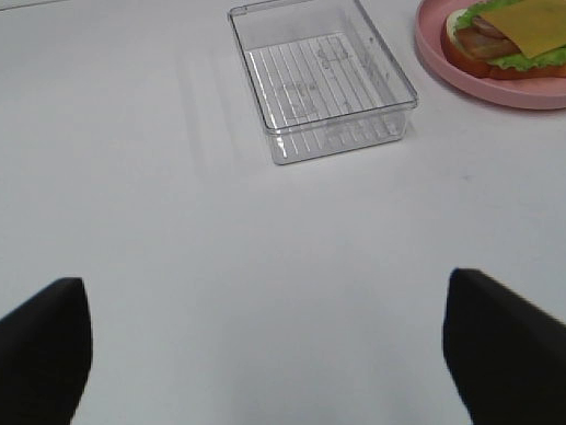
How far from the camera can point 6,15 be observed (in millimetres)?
635

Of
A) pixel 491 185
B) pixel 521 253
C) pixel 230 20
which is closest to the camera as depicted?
pixel 521 253

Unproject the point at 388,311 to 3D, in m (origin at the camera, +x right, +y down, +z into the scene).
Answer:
(0.073, 0.069, 0.390)

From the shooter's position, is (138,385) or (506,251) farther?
(506,251)

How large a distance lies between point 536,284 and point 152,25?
0.476 metres

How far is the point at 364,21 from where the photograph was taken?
52.3 cm

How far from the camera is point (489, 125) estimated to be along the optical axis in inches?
19.54

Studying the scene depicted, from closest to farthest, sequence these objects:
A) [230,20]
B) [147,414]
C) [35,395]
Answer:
[35,395], [147,414], [230,20]

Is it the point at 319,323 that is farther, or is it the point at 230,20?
the point at 230,20

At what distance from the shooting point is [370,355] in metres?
0.372

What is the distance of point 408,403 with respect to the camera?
0.353m

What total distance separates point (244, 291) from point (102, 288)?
0.352ft

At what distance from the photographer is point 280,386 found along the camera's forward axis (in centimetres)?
36.1

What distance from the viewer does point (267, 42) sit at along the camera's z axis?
0.580 meters

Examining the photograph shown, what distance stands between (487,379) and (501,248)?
0.337 metres

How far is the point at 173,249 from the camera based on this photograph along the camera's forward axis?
16.81 inches

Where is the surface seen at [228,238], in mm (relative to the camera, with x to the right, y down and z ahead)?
(-44, 20, 432)

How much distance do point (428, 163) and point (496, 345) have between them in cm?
38.7

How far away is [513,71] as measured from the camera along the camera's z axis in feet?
1.670

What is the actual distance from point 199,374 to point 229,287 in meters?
0.065

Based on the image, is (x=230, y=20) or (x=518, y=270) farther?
(x=230, y=20)

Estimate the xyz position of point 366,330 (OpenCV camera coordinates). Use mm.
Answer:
(57, 80, 382)

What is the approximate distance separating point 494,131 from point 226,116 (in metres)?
0.247
